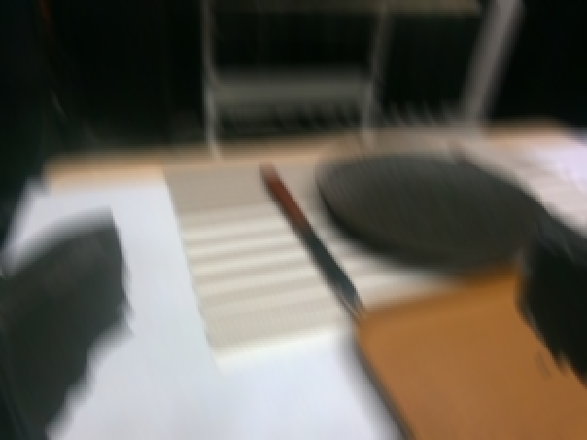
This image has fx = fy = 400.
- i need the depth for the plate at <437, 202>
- 390 mm
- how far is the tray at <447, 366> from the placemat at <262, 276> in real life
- 135 mm
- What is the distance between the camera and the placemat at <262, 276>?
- 296 mm
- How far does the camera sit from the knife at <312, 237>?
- 331 mm
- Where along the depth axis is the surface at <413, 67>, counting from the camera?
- 2293 mm
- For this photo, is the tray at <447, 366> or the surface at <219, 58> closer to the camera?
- the tray at <447, 366>
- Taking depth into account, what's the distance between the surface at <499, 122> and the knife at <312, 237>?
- 1472 mm
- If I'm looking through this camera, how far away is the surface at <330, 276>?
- 294 mm
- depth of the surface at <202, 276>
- 291 mm
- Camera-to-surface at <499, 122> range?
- 1532 mm
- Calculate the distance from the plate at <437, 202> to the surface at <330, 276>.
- 158 mm
